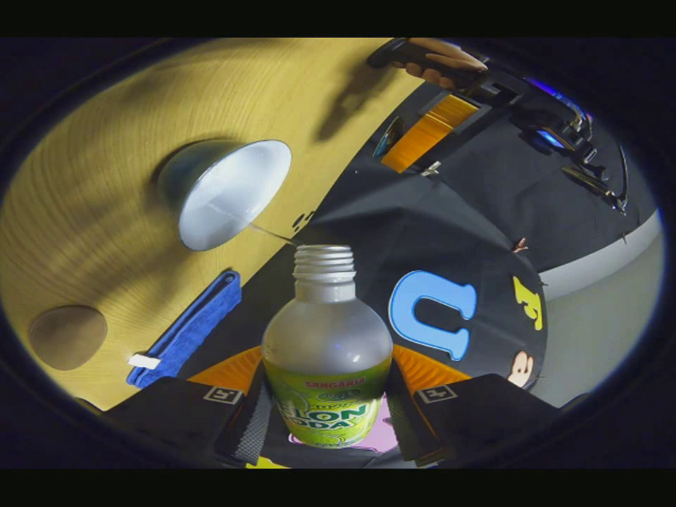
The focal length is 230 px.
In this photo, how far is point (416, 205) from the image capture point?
623 millimetres

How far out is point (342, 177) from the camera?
63.6 centimetres

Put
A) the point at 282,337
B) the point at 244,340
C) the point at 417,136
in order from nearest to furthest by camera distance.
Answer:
the point at 282,337, the point at 417,136, the point at 244,340

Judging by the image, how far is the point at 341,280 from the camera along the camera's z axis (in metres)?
0.099

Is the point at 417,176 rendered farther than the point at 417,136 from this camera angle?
Yes

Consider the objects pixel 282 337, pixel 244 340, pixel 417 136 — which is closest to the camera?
pixel 282 337

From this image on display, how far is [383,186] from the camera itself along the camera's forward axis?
2.026 ft

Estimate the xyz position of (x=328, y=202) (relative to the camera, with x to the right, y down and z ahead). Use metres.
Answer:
(-0.027, -0.169, 0.639)

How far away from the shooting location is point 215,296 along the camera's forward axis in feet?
1.052

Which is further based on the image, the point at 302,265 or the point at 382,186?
the point at 382,186

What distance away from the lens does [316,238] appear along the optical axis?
0.635 meters

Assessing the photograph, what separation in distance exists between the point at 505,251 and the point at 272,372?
871mm

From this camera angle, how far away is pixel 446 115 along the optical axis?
0.391 feet

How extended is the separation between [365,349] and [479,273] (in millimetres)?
724

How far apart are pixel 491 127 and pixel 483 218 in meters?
0.386

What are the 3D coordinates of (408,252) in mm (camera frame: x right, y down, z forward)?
(202, -4, 617)

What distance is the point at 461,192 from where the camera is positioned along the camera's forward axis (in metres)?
0.580

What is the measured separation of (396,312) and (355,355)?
1.692ft

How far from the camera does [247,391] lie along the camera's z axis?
0.074m

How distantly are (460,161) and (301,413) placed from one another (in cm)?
76.7

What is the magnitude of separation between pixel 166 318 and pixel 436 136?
0.377m

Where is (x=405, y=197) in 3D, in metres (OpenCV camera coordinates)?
(0.199, -0.187, 0.622)
